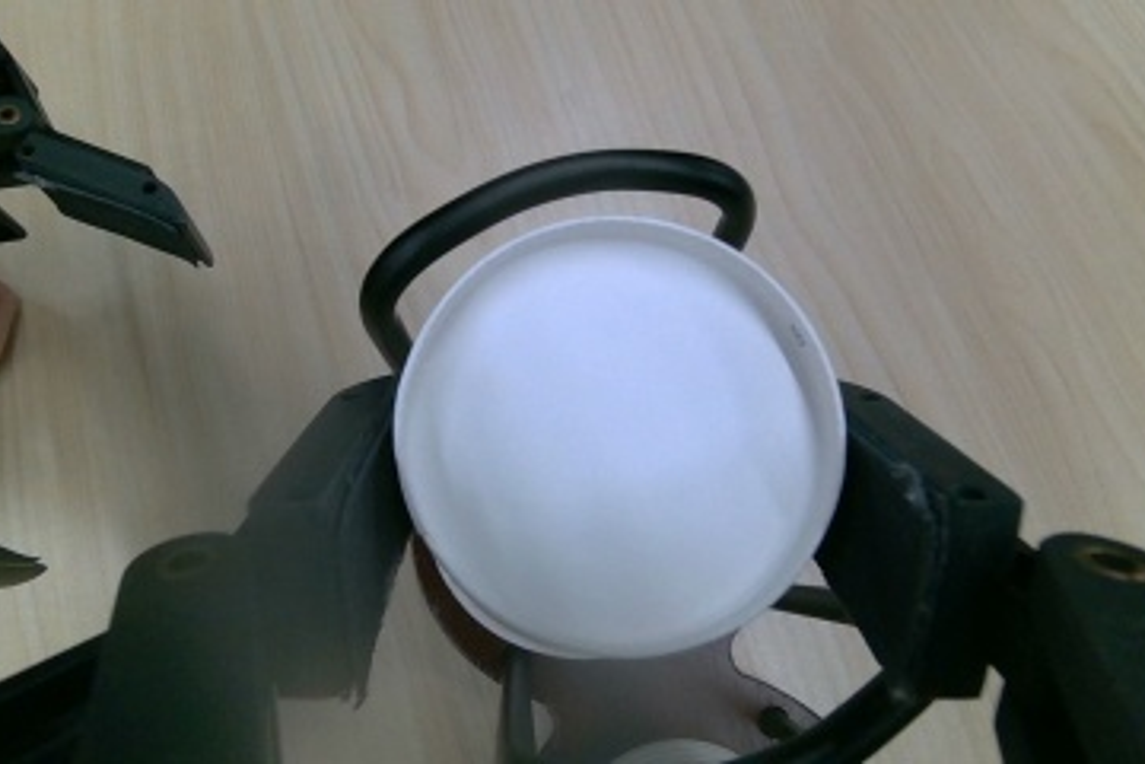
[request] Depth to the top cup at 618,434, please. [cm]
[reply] 8.0 cm
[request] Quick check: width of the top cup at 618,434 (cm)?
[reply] 5.2 cm
